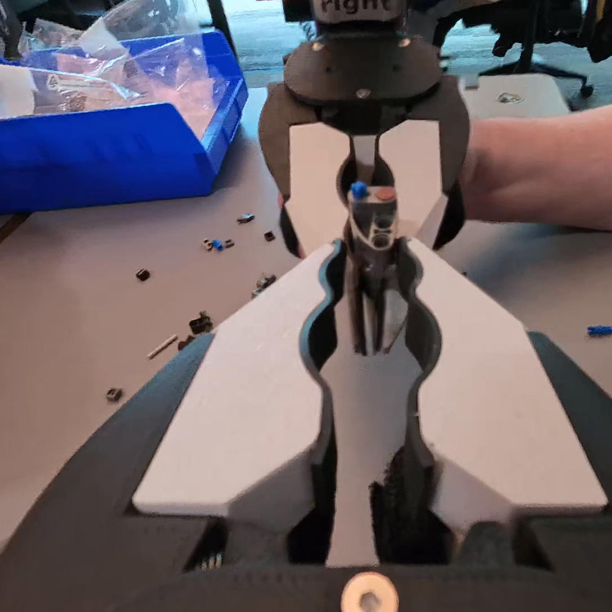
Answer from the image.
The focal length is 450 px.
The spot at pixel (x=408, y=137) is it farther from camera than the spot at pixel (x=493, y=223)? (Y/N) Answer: N
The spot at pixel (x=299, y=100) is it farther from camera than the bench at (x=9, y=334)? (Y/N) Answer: N
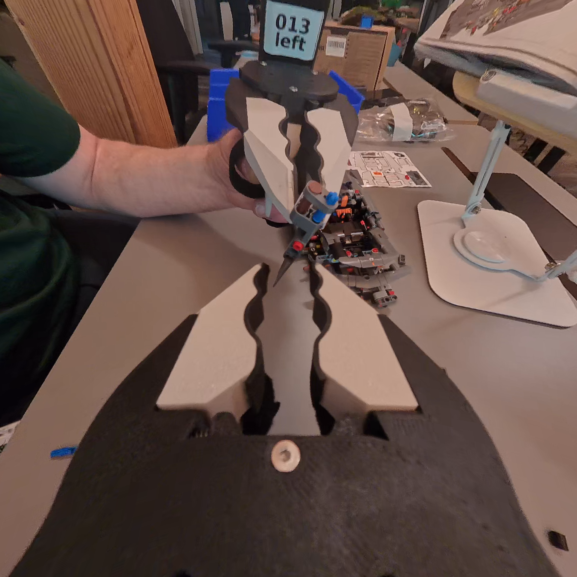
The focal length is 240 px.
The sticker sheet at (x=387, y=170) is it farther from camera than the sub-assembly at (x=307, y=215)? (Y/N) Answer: Y
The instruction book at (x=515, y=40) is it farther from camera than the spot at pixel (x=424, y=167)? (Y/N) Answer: N
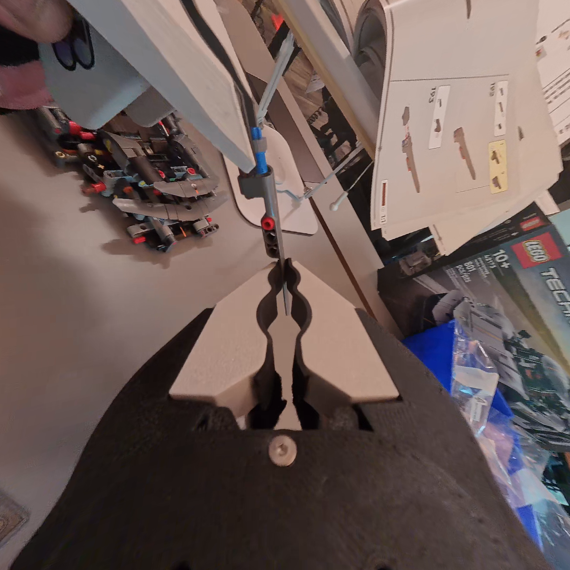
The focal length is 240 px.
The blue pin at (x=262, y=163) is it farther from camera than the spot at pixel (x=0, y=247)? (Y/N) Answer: N
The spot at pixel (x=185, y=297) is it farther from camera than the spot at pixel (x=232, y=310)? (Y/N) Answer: Y
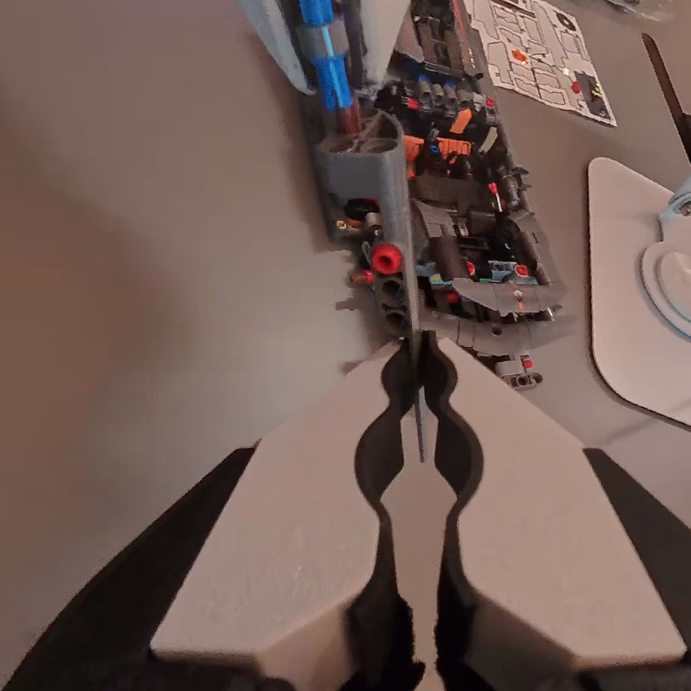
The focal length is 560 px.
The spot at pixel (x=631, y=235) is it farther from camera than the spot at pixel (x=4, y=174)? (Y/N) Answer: Y
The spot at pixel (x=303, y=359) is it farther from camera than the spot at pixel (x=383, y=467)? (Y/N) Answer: Y
